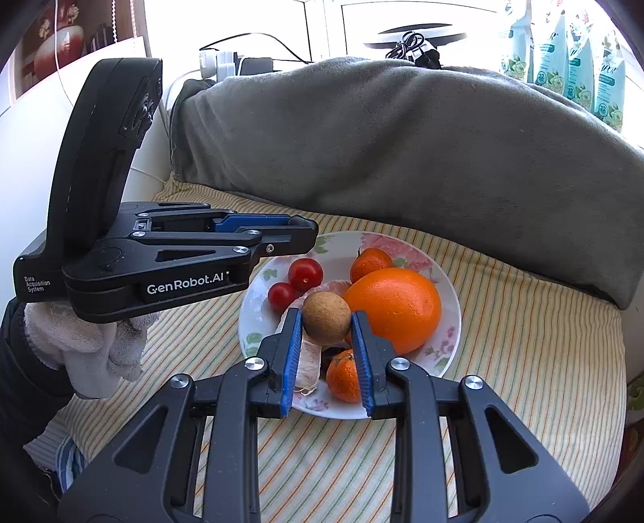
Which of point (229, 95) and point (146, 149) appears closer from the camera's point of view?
point (229, 95)

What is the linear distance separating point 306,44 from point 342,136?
85.3 cm

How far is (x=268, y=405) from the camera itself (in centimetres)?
6.3

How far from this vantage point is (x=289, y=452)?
0.433 ft

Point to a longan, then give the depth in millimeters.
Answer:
[326, 318], 114 millimeters

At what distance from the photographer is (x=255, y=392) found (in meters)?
0.07

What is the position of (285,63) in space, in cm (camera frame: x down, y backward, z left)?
(-34.9, -35.2, 7.1)

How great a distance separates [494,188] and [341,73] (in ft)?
0.60

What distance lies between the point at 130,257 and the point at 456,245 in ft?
0.90

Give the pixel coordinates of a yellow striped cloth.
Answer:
(523, 342)

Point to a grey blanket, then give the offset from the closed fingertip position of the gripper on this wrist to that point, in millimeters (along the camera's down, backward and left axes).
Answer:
[403,141], offset (-144, -82, -74)

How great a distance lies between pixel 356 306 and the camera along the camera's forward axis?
0.16 m

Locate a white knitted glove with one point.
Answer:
(85, 346)

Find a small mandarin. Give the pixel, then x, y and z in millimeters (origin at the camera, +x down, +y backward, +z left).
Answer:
[370, 262], at (7, -206, -39)

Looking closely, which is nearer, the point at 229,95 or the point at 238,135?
the point at 229,95

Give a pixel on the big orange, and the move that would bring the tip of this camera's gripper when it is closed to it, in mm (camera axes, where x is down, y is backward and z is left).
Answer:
(393,308), offset (-3, -19, -42)

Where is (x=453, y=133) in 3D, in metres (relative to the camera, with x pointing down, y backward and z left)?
(-0.109, -0.182, -0.116)

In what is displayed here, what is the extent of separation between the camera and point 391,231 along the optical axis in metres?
0.27

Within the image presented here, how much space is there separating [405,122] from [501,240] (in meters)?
0.16

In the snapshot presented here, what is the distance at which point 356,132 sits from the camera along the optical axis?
0.22 m

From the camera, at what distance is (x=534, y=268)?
0.20 metres

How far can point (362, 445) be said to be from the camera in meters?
0.13

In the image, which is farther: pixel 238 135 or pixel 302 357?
pixel 238 135
